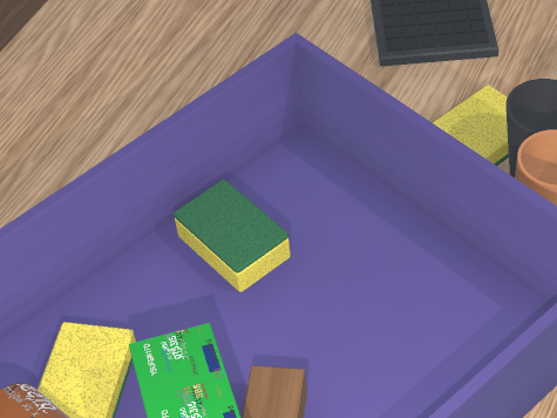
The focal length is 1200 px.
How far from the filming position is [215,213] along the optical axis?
1.141m

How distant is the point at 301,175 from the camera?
3.978 feet

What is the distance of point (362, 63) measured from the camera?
1319mm

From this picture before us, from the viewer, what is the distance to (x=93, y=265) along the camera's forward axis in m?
1.139

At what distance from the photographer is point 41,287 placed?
1.104m

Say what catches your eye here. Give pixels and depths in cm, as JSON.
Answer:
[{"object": "sponge", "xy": [232, 235], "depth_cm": 112.1}]

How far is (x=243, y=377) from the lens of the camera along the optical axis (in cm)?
105.8

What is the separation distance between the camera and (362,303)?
43.36 inches

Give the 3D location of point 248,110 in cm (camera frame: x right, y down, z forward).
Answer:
(-3.0, -9.6, 117.7)

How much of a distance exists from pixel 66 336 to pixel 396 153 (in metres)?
0.353

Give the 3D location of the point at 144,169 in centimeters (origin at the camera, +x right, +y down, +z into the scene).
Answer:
(-12.4, -3.6, 111.6)

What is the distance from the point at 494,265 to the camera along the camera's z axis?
1.118 m
